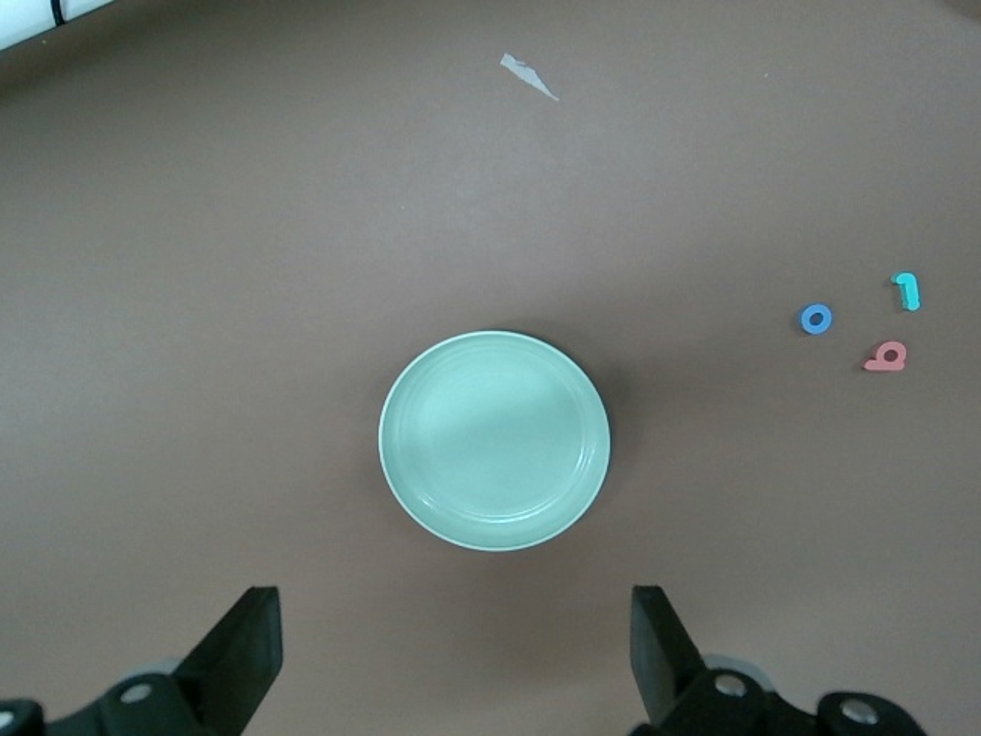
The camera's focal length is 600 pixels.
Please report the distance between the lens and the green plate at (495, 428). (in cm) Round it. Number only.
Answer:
52
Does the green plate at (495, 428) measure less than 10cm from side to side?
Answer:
no
